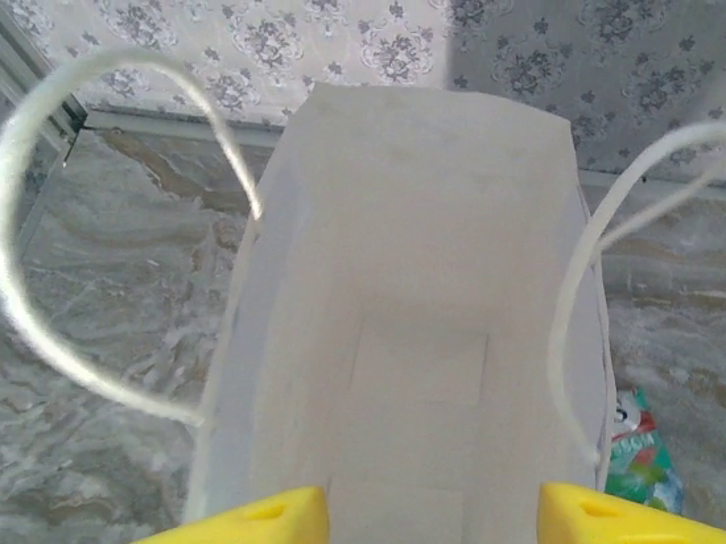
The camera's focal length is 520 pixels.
If I rotate the picture 90 degrees clockwise, is the gripper above or below the teal packet at (643, 476)? Answer: Above.
Would shifting the gripper to the left, as the camera sees it, shrink its sideways misalignment with the teal packet at (643, 476)? Answer: No.
